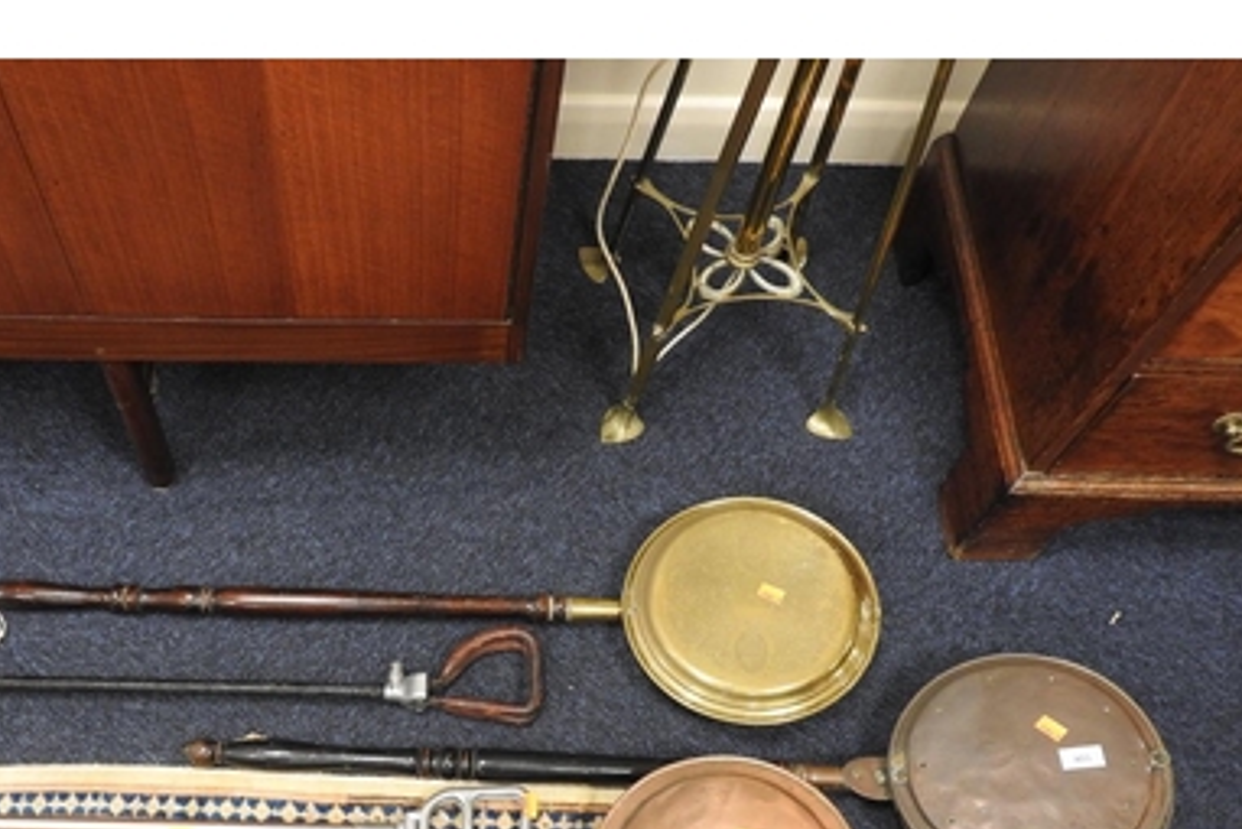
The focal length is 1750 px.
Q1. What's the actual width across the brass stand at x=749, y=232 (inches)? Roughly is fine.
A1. I'd put it at 12 in.

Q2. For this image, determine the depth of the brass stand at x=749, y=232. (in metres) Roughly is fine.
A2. Roughly 1.73 m from the viewpoint.

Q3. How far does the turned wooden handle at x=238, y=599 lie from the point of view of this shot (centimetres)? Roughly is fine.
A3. 178 cm, roughly.

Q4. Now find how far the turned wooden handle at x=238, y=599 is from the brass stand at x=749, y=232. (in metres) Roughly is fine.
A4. It comes to 0.63 m.

